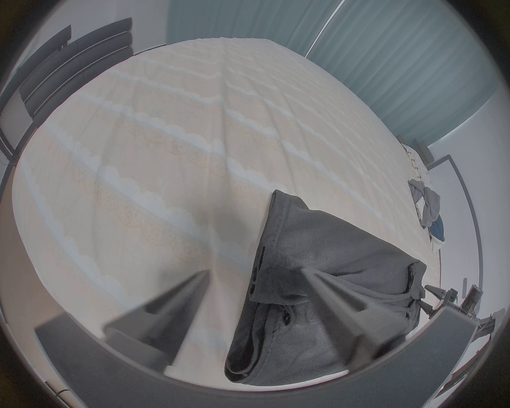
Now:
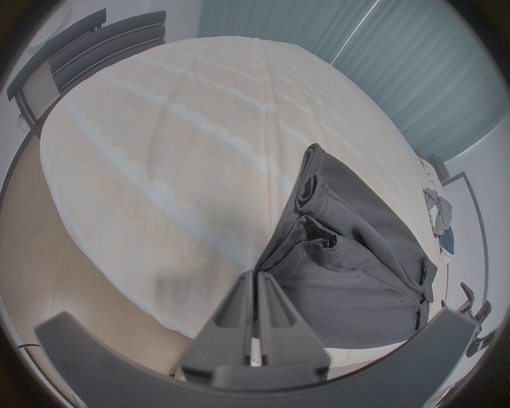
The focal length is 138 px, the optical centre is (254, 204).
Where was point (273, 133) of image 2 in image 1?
[219, 186]
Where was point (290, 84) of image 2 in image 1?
[250, 96]
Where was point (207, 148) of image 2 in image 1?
[143, 231]
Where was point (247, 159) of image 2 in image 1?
[186, 236]
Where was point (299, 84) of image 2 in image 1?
[262, 93]
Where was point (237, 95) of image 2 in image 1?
[178, 134]
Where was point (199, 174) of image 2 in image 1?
[141, 266]
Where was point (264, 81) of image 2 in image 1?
[215, 101]
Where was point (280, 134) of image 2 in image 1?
[229, 184]
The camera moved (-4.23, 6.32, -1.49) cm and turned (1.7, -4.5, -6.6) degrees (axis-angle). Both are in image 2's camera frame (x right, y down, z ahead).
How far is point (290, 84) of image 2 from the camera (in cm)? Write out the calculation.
Match in image 1: (250, 96)
Lens distortion: too large to triangulate
Depth by eye ≈ 21.7 cm
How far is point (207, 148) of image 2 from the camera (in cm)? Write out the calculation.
Match in image 1: (143, 231)
Lens distortion: too large to triangulate
Depth by eye ≈ 11.2 cm
